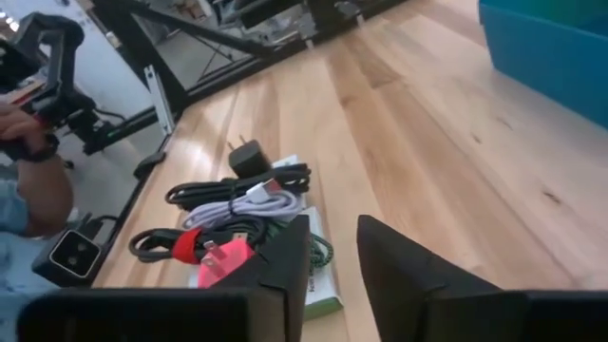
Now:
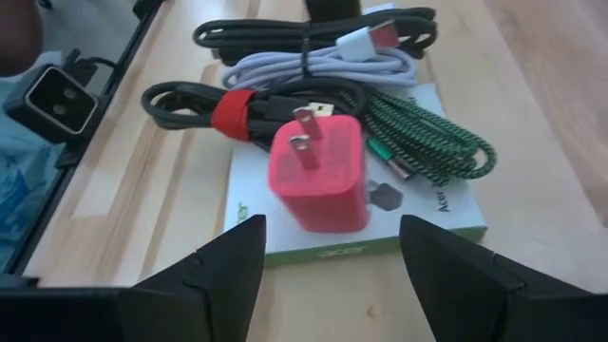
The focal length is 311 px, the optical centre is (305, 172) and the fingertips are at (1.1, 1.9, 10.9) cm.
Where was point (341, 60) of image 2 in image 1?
[251, 203]
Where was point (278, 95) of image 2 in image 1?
[213, 231]
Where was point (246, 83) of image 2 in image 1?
[198, 224]
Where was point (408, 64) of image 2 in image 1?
[291, 199]
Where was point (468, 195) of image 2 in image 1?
[325, 277]
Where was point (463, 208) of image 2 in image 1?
[321, 287]
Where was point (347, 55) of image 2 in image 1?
[254, 200]
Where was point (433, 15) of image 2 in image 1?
[306, 167]
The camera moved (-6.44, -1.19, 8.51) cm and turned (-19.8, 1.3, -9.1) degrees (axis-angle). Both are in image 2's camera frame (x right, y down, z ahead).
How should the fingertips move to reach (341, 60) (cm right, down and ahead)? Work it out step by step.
Same point in image 1: (251, 203)
Lens distortion: small
With the camera's turn undone = (251, 203) rotated by (19.8, -1.3, 9.1) degrees = (246, 84)
Disparity in x = 246 - 341 = -95 px
Pixels from centre = 246 - 305 = -59 px
Depth = (focal length · move right - pixels from centre · move ahead) / disparity = (311 · (-6.44) - (-59) · 8.51) / (-95) = (-2002.84 - (-502.09)) / (-95) = -1500.75 / (-95) = 15.8 cm
Right of the camera = (x - centre x) · depth / focal length = (341 - 305) · 15.8 / 311 = 1.8 cm
Down from the camera = (y - centre y) · depth / focal length = (60 - 172) · 15.8 / 311 = -5.7 cm
Offset = (right, down, depth) - fingertips = (1.8, -5.7, 15.8) - (1.1, 1.9, 10.9) = (0.7, -7.6, 4.9) cm
Would closing now pinch that exact spot? no
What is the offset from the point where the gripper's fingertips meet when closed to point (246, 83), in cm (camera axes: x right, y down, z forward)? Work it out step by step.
Same point in image 1: (198, 224)
Lens distortion: small
With the camera's turn undone = (198, 224) rotated by (19.8, -1.3, 9.1) degrees = (190, 97)
Disparity in x = 190 - 246 = -56 px
Pixels from centre = 190 - 305 = -115 px
Depth = (focal length · move right - pixels from centre · move ahead) / disparity = (311 · (-6.44) - (-115) · 8.51) / (-56) = (-2002.84 - (-978.65)) / (-56) = -1024.19 / (-56) = 18.3 cm
Right of the camera = (x - centre x) · depth / focal length = (246 - 305) · 18.3 / 311 = -3.5 cm
Down from the camera = (y - centre y) · depth / focal length = (83 - 172) · 18.3 / 311 = -5.2 cm
Offset = (right, down, depth) - fingertips = (-3.5, -5.2, 18.3) - (1.1, 1.9, 10.9) = (-4.6, -7.1, 7.4) cm
Would closing now pinch that exact spot? no
